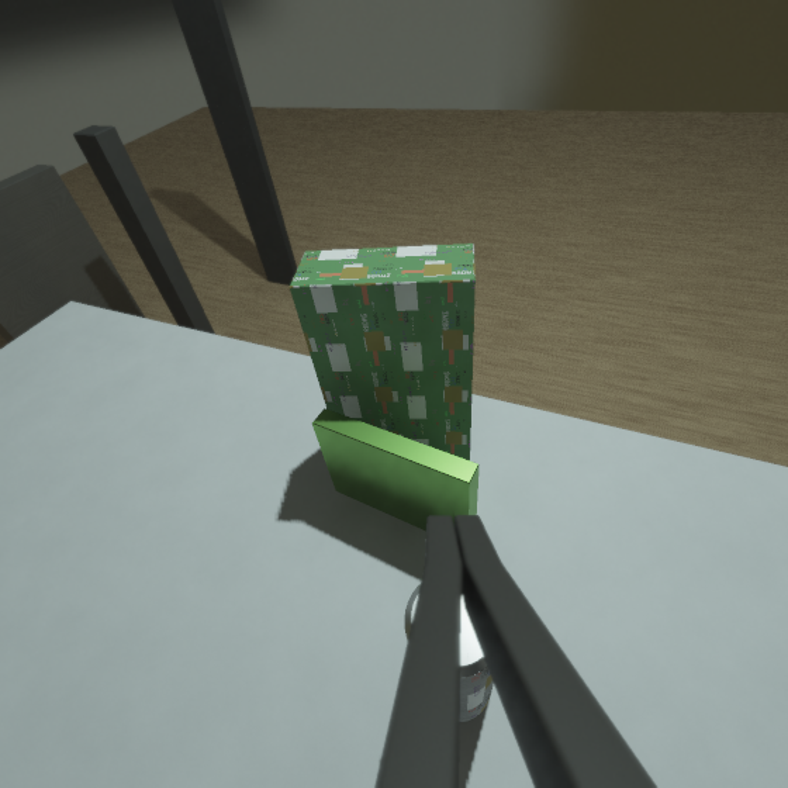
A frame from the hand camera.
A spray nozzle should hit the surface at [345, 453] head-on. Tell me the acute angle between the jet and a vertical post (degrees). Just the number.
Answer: 90
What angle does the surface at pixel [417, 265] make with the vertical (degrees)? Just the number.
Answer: 90
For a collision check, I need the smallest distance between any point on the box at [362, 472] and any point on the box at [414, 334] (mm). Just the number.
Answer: 20
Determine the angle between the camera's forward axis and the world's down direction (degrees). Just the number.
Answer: 44
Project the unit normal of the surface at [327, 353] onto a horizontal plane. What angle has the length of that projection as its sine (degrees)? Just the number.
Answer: 90
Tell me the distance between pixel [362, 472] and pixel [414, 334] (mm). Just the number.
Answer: 131
